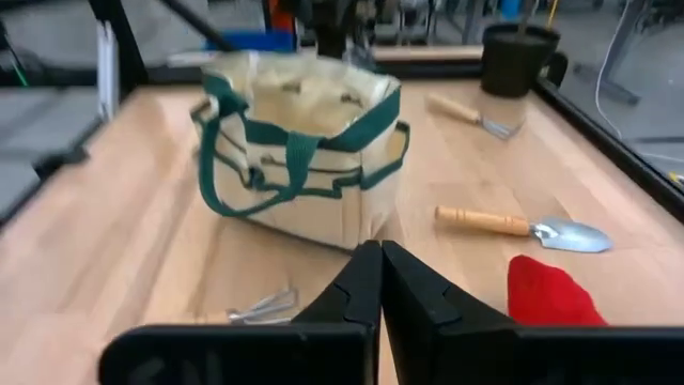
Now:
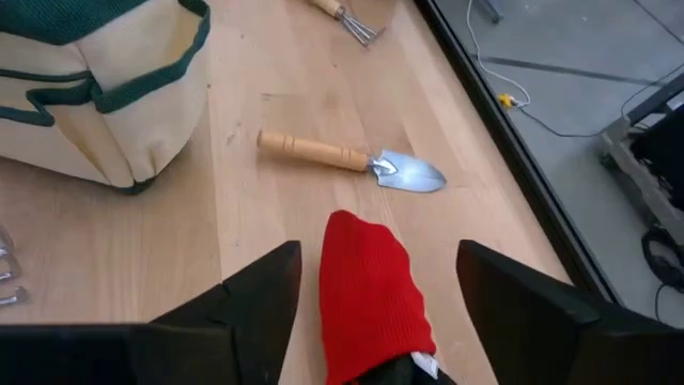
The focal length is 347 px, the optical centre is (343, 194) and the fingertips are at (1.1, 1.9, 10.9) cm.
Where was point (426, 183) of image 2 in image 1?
[593, 244]
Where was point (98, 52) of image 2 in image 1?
[367, 155]
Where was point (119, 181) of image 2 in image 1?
[350, 243]
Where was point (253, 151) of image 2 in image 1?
[430, 223]
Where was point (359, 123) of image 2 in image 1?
[514, 199]
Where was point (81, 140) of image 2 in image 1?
[344, 210]
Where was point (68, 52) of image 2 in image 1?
[355, 156]
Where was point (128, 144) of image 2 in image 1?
[366, 213]
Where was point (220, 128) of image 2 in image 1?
[403, 209]
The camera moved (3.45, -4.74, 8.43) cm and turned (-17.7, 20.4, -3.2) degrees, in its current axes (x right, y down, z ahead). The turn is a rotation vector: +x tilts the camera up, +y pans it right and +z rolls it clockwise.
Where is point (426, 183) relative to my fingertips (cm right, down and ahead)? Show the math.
Match in image 1: (593, 244)
Lens distortion: small
Corrected for the turn = (593, 244) rotated by (17.7, -20.4, 3.2) degrees = (438, 144)
Parallax in y = 144 - 183 = -39 px
Pixels from centre = 144 - 194 = -50 px
Depth = (focal length · move down - pixels from centre · move ahead) / parallax = (347 · (-4.74) - (-50) · 8.43) / (-39) = (-1644.78 - (-421.5)) / (-39) = -1223.28 / (-39) = 31.4 cm
Right of the camera = (x - centre x) · depth / focal length = (426 - 343) · 31.4 / 347 = 7.5 cm
Down from the camera = (y - centre y) · depth / focal length = (183 - 194) · 31.4 / 347 = -1.0 cm
From the fingertips = (right, down, depth) - fingertips = (7.5, -1.0, 31.4) - (1.1, 1.9, 10.9) = (6.4, -2.9, 20.5) cm
Would the fingertips close on that exact spot? no
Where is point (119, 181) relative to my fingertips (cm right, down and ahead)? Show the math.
Match in image 1: (350, 243)
Lens distortion: small
Corrected for the turn = (350, 243) rotated by (17.7, -20.4, 3.2) degrees = (221, 130)
Parallax in x = 221 - 119 = 102 px
Pixels from centre = 221 - 343 = -122 px
Depth = (focal length · move right - pixels from centre · move ahead) / parallax = (347 · 3.45 - (-122) · 8.43) / 102 = (1197.15 - (-1028.46)) / 102 = 2225.61 / 102 = 21.8 cm
Right of the camera ≈ -14.2 cm
Down from the camera ≈ -0.9 cm
From the fingertips = (right, down, depth) - fingertips = (-14.2, -0.9, 21.8) - (1.1, 1.9, 10.9) = (-15.3, -2.8, 10.9) cm
Would the fingertips close on that exact spot? no
